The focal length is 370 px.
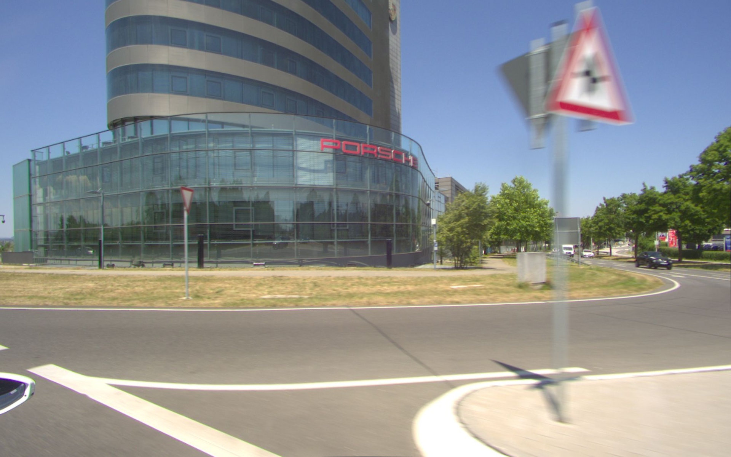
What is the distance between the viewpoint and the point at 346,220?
82.8ft

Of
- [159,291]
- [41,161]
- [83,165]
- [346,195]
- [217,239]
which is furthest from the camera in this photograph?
[41,161]

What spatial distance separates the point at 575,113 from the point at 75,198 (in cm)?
3563

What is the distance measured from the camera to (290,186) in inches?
905

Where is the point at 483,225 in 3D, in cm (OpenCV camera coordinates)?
(768, -64, 2449)

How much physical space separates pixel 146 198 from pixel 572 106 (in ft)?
91.6

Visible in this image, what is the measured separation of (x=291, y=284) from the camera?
12.8 meters

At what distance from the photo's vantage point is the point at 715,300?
40.7ft

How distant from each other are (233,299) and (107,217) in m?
22.8

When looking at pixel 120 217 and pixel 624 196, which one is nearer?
pixel 120 217

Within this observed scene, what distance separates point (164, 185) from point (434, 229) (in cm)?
1726

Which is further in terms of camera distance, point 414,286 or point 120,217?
point 120,217

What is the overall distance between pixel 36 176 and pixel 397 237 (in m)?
38.1

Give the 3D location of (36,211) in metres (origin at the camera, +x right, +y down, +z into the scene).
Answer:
(-33.71, -2.39, 38.27)

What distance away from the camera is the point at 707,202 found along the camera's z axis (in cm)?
4081

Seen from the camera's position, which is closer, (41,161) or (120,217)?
(120,217)

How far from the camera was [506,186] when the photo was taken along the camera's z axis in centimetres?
6685

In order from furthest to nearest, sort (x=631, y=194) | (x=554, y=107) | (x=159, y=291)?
1. (x=631, y=194)
2. (x=159, y=291)
3. (x=554, y=107)

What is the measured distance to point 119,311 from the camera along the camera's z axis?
804cm

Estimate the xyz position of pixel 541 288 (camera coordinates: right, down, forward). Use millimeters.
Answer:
(6499, 1881, 13869)

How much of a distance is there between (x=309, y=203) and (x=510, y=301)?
16295mm

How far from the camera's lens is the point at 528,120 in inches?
125

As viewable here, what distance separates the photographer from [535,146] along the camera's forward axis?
3061mm
